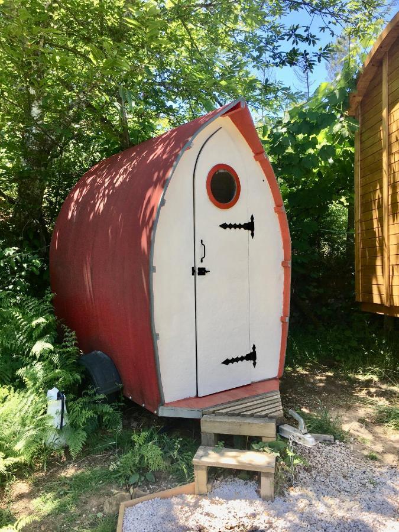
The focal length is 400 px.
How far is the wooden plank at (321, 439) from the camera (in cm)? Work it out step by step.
Edge pixels: (311, 436), (334, 438)
Real size ≈ 21.2 cm
Size in the image = √((334 - 311)² + (438 - 436)²) = 23 px
Depth = focal length · real size / size in the image = 400 · 21.2 / 23 = 368.7 cm
